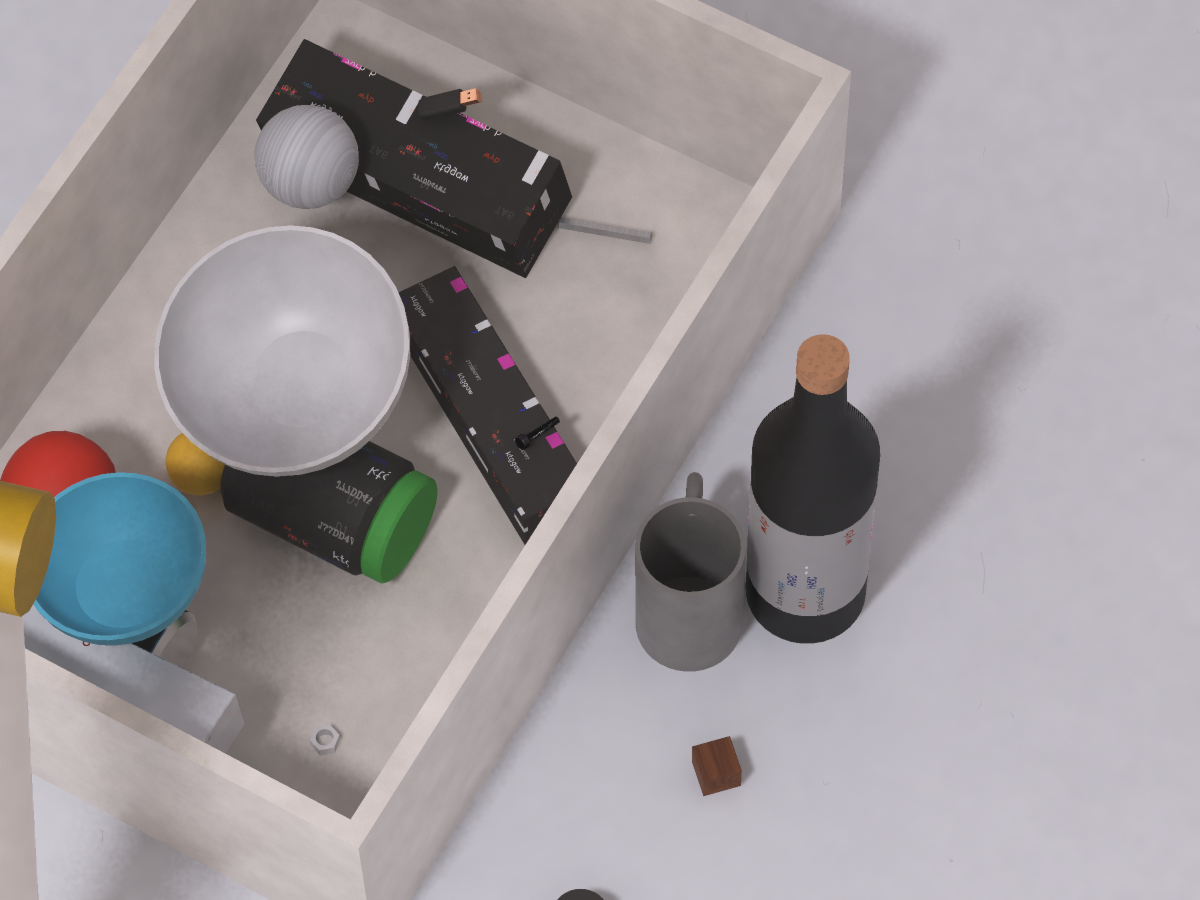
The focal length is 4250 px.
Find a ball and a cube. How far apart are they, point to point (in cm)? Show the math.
Ball: pixel (306, 156), depth ≈ 269.3 cm
Cube: pixel (716, 766), depth ≈ 259.8 cm
Offset across the image ≈ 45.8 cm
Depth offset = 269.3 - 259.8 = 9.5 cm
Total distance = √(offset across the image² + depth offset²) = √(45.8² + 9.5²) = 46.8 cm
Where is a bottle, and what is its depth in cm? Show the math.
Position in the image: (812, 503)
Edge pixels: (750, 484), (876, 493)
Size in the image = √((876 - 750)² + (493 - 484)²) = 126 px
True size ≈ 7.5 cm
Distance from the camera = focal length × true size / size in the image = 4250 × 7.5 / 126 = 253.0 cm
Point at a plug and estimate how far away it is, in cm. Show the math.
Position in the image: (447, 103)
Edge pixels: (418, 111), (481, 95)
Size in the image = √((481 - 418)² + (111 - 95)²) = 65 px
True size ≈ 4.4 cm
Distance from the camera = focal length × true size / size in the image = 4250 × 4.4 / 65 = 287.7 cm
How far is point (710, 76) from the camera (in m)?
2.727
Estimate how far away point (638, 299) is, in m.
2.776
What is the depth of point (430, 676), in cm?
265.1
